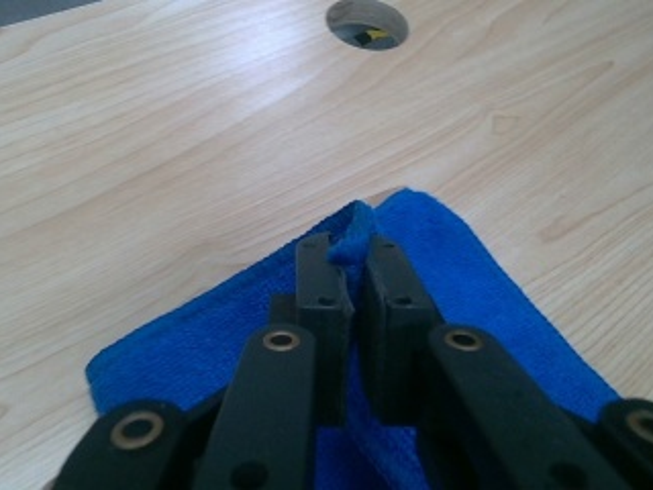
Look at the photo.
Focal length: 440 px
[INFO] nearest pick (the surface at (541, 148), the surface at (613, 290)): The surface at (613, 290)
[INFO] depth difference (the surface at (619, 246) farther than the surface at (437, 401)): 13 centimetres
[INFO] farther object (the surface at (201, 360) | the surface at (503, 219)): The surface at (503, 219)
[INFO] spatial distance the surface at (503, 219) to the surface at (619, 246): 5 centimetres
